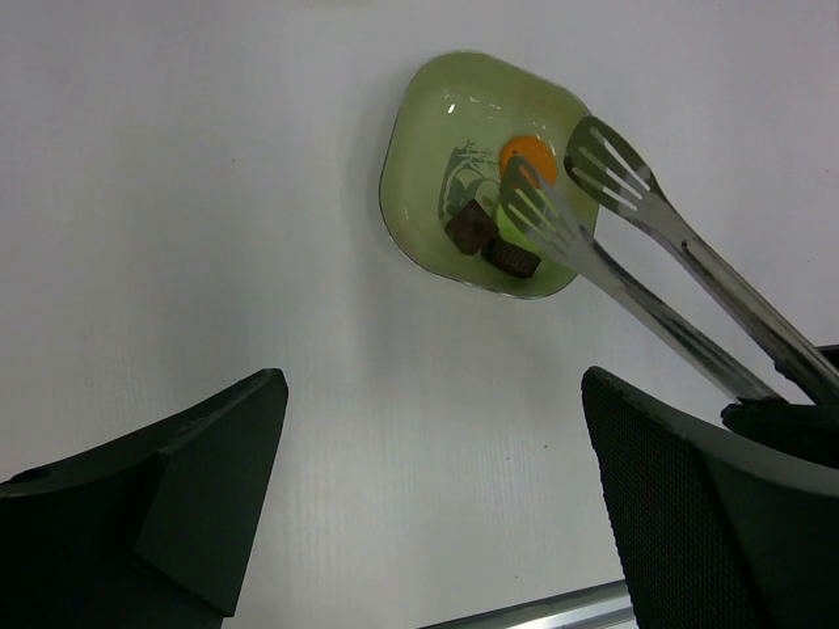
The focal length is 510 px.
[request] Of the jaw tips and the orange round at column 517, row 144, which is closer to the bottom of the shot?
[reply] the jaw tips
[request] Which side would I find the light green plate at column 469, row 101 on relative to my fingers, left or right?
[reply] right
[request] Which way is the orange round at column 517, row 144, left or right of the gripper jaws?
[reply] right
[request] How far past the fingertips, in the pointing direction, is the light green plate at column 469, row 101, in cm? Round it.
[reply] 24
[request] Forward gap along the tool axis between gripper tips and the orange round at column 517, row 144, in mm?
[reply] 225
